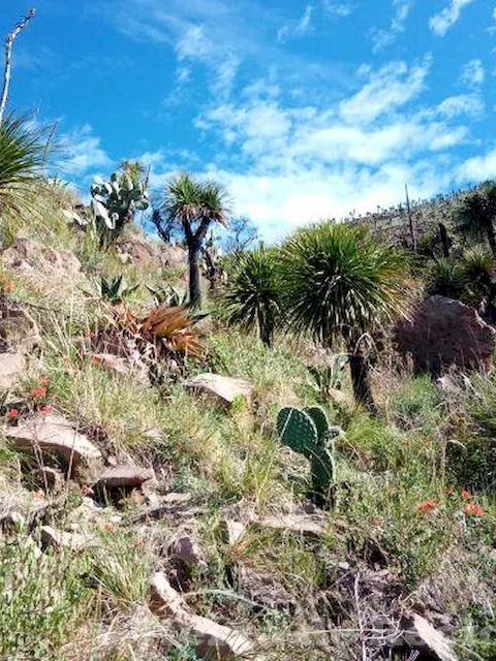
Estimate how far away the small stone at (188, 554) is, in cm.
349.4
